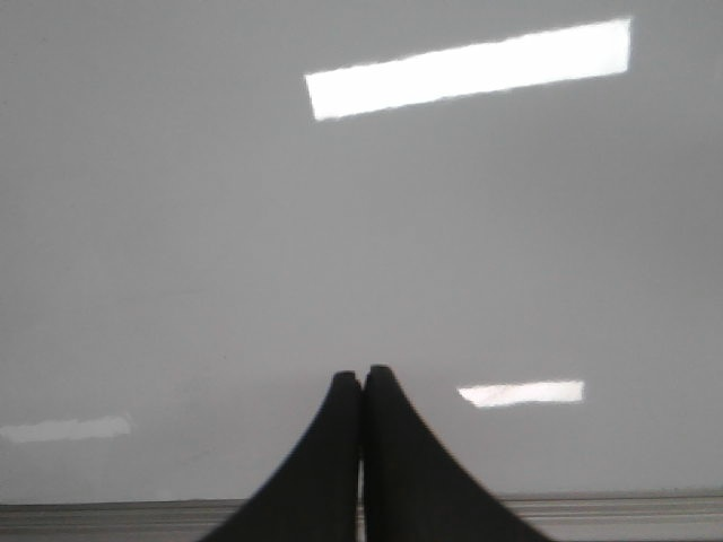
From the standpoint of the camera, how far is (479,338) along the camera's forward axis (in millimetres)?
235

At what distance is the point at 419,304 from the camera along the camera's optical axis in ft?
0.791

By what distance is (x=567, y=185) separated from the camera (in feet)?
0.789

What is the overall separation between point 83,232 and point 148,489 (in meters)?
0.123

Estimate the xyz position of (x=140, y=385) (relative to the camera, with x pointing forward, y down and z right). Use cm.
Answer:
(25.1, 5.7, -10.2)

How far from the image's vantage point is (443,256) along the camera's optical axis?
243 mm

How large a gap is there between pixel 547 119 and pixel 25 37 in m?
0.265

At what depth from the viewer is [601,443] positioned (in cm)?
22.3

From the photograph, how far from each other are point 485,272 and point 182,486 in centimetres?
16.0

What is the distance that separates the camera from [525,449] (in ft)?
0.742

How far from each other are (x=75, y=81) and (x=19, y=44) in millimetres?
40

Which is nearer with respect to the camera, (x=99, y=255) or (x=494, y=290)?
(x=494, y=290)

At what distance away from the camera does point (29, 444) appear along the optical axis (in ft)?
0.830

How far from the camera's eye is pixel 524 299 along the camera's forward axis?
0.235 metres

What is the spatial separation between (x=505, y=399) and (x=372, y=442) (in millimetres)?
154

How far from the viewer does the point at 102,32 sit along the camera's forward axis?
282mm

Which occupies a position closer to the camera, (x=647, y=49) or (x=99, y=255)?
(x=647, y=49)

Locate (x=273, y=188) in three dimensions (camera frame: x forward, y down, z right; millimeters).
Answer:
(259, -33, -43)

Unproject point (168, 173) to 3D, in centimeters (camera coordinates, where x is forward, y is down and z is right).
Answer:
(26.7, -4.1, -9.5)

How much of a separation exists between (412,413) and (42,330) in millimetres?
233
